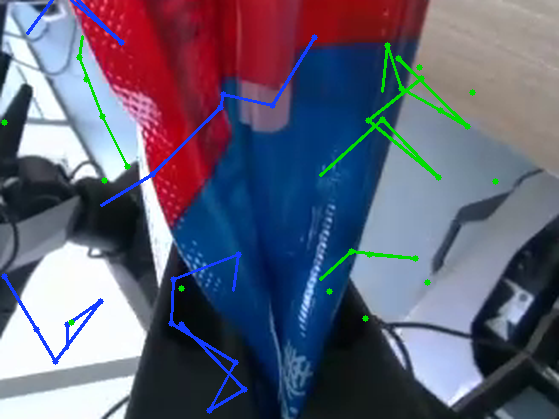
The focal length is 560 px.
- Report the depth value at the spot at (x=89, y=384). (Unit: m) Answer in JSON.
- {"result_m": 1.99}
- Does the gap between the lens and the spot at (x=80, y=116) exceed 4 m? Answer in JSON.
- {"result": false}
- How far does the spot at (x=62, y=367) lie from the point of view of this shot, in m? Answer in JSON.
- {"result_m": 2.01}
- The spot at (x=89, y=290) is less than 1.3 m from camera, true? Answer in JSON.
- {"result": false}
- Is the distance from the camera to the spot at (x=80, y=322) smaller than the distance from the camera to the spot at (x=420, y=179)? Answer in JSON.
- {"result": false}
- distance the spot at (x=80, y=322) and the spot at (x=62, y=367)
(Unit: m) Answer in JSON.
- {"result_m": 0.21}
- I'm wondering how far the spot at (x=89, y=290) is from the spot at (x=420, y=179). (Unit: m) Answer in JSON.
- {"result_m": 1.46}
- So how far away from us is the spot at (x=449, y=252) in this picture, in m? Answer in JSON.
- {"result_m": 1.13}
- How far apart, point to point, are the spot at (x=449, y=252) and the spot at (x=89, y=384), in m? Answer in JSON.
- {"result_m": 1.45}
